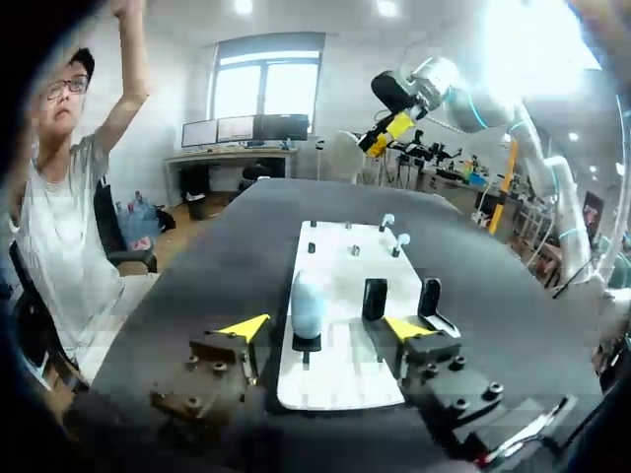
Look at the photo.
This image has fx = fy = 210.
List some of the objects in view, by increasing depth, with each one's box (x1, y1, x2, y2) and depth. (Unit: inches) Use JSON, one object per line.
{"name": "white rectangular board", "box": [277, 222, 422, 411], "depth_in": 5.1}
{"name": "light blue egg-shaped object", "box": [291, 270, 326, 340], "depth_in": 5.2}
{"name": "white knob", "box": [396, 234, 410, 250], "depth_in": 10.8}
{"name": "black office chair", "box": [229, 162, 274, 202], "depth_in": 71.7}
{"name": "wooden desk", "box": [163, 147, 299, 207], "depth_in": 74.4}
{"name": "computer monitor", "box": [181, 120, 217, 148], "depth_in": 80.0}
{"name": "computer monitor", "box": [217, 116, 254, 143], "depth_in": 81.0}
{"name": "computer monitor", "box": [257, 114, 310, 141], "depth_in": 82.7}
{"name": "black trash bin", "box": [179, 165, 210, 221], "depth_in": 92.9}

